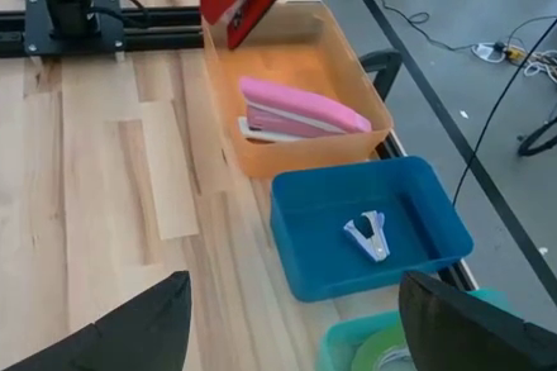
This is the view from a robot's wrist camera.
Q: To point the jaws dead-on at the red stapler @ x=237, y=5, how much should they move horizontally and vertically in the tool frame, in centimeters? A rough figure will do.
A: 4 left, 12 up
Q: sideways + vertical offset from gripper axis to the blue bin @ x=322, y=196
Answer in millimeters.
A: 58 right, 86 down
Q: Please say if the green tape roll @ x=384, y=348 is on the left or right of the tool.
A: right
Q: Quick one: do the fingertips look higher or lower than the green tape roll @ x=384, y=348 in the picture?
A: higher
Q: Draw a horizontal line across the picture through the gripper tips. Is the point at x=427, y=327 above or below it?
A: below
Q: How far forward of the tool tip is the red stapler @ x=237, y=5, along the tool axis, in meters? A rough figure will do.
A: 0.41
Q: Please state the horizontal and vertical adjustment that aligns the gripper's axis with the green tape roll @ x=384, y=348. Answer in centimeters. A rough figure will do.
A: 10 right, 19 down
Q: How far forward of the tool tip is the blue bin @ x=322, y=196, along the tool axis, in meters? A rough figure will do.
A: 0.35
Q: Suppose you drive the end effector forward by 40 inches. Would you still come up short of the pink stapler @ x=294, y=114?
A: no
